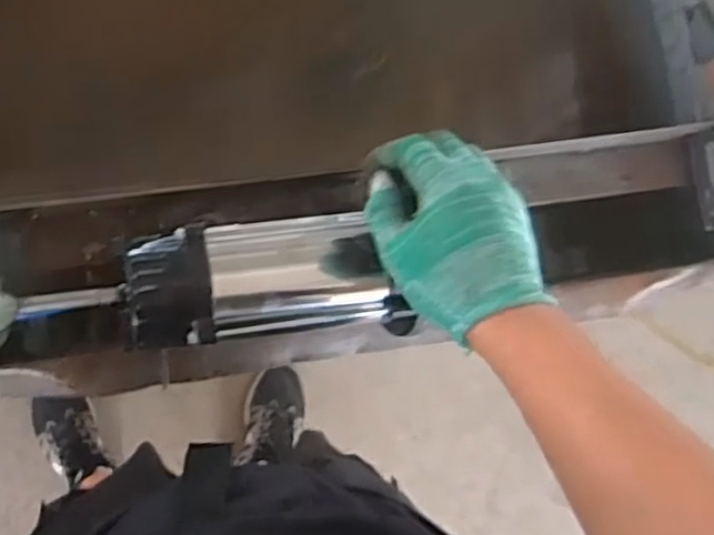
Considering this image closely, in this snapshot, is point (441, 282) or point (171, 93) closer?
point (441, 282)

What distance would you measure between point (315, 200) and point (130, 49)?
11.83 inches

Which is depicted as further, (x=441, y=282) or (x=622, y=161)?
(x=622, y=161)

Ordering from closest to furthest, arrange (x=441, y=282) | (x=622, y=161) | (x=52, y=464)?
(x=441, y=282) < (x=622, y=161) < (x=52, y=464)

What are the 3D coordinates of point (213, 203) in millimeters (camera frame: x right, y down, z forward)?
(-124, -54, 621)

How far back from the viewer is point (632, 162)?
0.755m

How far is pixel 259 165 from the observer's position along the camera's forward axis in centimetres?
82.8

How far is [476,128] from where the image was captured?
85.0 centimetres

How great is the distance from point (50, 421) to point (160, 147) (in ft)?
2.180

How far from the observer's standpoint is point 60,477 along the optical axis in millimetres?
1235

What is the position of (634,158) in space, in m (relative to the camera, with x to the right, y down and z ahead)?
(0.244, -0.102, 0.754)

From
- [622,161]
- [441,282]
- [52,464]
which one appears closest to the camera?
[441,282]

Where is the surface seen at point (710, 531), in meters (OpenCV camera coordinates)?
(0.164, 0.127, 0.407)

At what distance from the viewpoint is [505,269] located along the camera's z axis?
47.2 cm

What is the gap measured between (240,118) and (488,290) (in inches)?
17.79

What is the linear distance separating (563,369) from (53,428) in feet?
3.303

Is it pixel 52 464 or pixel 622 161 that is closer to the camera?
pixel 622 161

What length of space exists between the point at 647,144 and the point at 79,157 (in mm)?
545

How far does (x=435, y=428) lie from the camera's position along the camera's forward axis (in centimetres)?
150.5

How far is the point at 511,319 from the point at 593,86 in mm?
517

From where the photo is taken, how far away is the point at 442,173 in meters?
0.477

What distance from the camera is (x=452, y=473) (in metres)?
1.497

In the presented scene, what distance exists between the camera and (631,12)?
835 mm
